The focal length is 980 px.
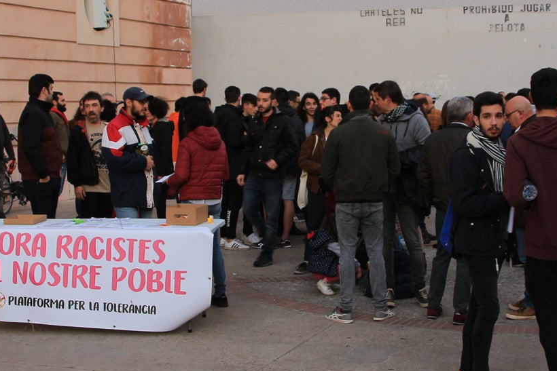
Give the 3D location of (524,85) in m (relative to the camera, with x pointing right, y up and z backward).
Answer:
(6.13, 2.49, -24.02)

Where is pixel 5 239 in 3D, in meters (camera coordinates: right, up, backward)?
(-2.13, -0.42, -7.91)

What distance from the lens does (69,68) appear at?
17810 millimetres

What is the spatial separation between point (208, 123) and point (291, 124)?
6.67 feet

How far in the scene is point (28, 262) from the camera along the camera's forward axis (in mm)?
7851

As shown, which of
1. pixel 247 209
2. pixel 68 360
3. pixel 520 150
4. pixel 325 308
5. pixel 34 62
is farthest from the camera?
pixel 34 62

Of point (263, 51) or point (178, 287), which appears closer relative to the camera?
point (178, 287)

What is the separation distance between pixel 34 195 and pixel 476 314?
6.43 m

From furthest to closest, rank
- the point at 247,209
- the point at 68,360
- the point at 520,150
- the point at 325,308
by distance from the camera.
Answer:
the point at 247,209 → the point at 325,308 → the point at 68,360 → the point at 520,150

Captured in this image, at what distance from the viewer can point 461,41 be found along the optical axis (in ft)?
81.8

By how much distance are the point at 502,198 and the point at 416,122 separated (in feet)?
11.1

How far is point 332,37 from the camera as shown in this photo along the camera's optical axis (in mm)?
26500

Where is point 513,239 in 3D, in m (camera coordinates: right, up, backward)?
(1.92, -0.44, -7.90)

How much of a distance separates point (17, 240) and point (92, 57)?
36.1 feet

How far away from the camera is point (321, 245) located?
9.67m

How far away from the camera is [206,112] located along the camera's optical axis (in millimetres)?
8986

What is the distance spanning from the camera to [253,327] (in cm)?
803

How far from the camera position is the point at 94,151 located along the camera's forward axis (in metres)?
10.3

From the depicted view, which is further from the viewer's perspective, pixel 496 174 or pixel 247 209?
pixel 247 209

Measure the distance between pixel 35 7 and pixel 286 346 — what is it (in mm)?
11229

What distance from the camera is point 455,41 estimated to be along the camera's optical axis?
2503cm

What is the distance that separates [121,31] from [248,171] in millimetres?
8873
